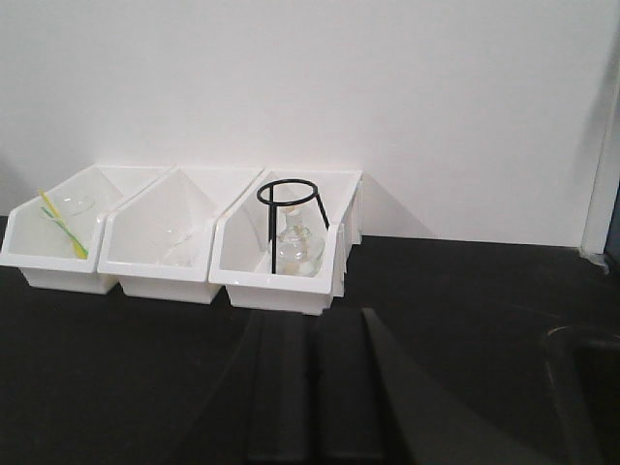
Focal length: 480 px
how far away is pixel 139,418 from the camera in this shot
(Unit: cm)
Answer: around 47.8 cm
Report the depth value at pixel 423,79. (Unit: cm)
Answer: around 64.3 cm
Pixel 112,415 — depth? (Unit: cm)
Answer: around 48.3 cm
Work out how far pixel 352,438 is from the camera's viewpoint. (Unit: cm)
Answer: around 7.5 cm
